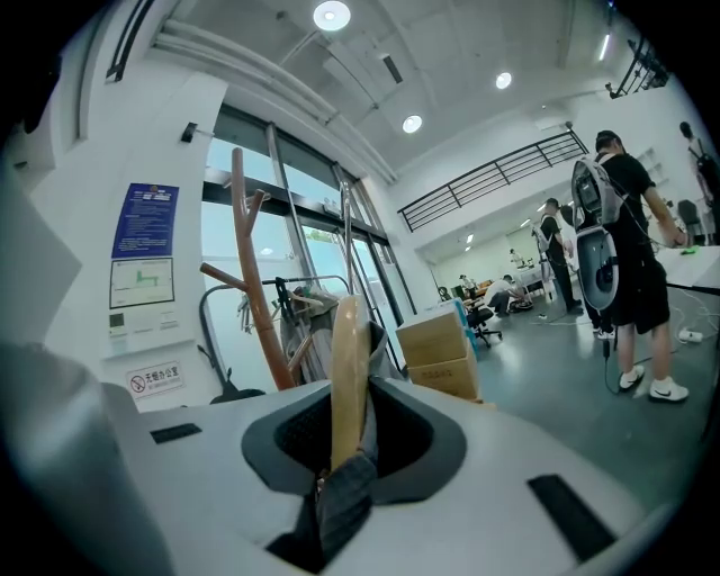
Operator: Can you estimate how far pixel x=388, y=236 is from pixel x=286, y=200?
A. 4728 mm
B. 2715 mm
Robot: B.
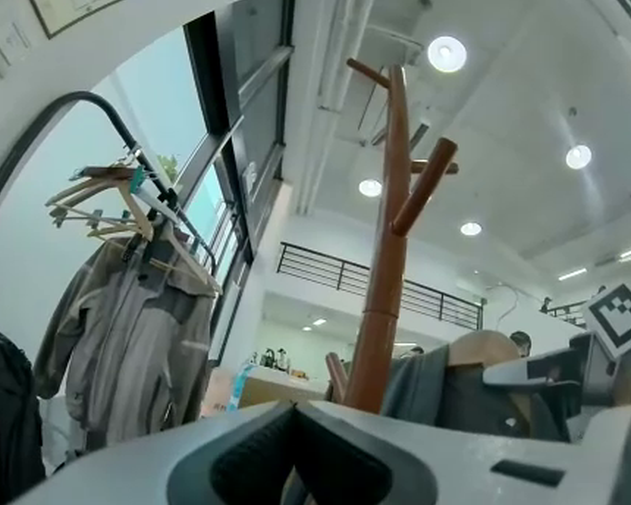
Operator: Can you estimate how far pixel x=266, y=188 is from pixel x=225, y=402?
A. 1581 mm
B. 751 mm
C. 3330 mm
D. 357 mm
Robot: C.
